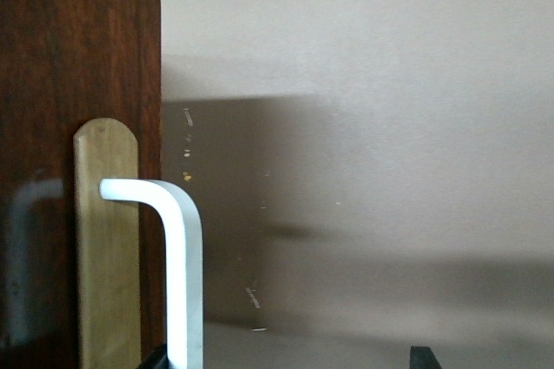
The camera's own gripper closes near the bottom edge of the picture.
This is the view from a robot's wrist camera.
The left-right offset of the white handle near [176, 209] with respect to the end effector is 4 cm to the left.
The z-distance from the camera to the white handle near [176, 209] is 13 cm.
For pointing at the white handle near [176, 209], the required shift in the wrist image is up.
